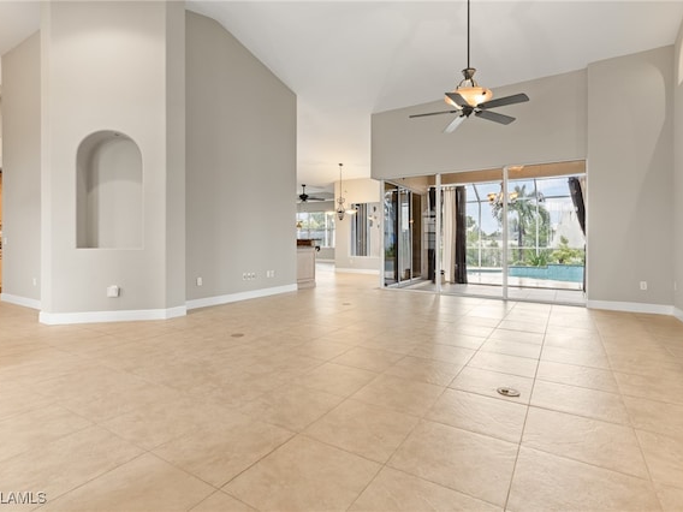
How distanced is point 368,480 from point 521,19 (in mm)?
6287

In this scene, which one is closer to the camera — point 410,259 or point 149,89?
point 149,89

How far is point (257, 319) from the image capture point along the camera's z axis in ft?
16.6

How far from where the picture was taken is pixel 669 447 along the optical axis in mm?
1839

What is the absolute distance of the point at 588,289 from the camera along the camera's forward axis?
5.92m

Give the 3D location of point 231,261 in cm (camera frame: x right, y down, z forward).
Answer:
(-196, 10, 643)

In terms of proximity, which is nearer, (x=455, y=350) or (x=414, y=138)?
(x=455, y=350)

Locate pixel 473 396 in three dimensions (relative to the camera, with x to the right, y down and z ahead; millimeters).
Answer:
(920, 977, 2484)

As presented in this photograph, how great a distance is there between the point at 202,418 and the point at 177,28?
208 inches

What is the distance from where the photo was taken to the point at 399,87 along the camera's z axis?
7.15 m

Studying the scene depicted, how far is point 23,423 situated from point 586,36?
25.4 feet

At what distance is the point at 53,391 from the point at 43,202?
10.9 feet

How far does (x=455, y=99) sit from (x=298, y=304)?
399 centimetres

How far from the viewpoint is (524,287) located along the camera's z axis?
8812mm

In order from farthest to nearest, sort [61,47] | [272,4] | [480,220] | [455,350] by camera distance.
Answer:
[480,220]
[272,4]
[61,47]
[455,350]

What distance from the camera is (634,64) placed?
5.45m

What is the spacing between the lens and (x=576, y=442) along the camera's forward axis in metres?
1.89

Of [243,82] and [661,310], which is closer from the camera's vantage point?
[661,310]

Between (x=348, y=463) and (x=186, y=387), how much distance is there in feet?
4.86

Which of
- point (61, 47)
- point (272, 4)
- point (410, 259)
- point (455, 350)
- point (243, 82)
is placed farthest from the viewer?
point (410, 259)

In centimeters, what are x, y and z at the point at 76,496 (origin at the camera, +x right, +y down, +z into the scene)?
(-110, 100, 151)

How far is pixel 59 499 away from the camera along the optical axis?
1.49 m

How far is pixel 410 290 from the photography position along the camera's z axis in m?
8.19
